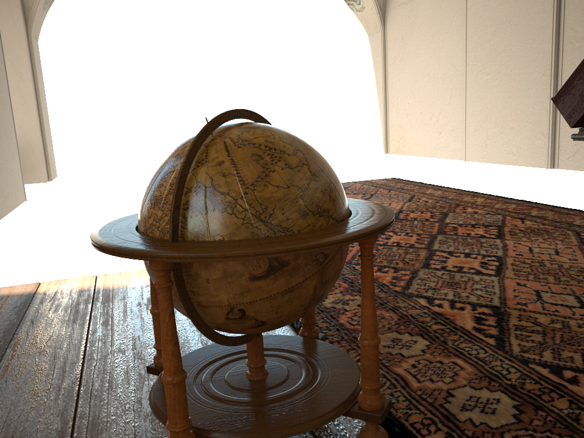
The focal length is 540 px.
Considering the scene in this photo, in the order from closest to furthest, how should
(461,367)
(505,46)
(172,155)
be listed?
(172,155)
(461,367)
(505,46)

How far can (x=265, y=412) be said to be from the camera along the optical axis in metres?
2.15

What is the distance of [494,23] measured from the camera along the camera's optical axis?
13.2 m

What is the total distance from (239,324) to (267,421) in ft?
1.28

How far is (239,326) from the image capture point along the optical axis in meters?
2.11

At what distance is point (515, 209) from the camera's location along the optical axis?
288 inches

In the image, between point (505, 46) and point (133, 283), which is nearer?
point (133, 283)

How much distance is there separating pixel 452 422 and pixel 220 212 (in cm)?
142

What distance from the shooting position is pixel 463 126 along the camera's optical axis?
14.8m

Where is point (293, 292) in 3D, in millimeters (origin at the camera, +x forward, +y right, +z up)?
(2034, 7, -278)

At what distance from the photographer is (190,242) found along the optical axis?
190 centimetres

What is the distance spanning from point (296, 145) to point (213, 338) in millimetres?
833

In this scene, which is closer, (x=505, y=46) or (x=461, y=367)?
(x=461, y=367)

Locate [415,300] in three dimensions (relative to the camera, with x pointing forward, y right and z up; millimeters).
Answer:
(3986, 915, -600)

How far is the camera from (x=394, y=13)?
17893 millimetres

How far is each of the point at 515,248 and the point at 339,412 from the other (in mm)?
3731

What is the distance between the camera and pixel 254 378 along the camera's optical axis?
96.0 inches

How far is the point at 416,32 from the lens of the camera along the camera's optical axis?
1675cm

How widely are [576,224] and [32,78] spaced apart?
1470cm

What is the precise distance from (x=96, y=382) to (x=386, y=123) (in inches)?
680

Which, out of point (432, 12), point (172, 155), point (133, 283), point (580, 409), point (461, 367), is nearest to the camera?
point (172, 155)

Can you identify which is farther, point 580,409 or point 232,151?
point 580,409

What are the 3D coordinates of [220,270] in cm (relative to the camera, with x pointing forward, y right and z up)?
(193, -26, -18)
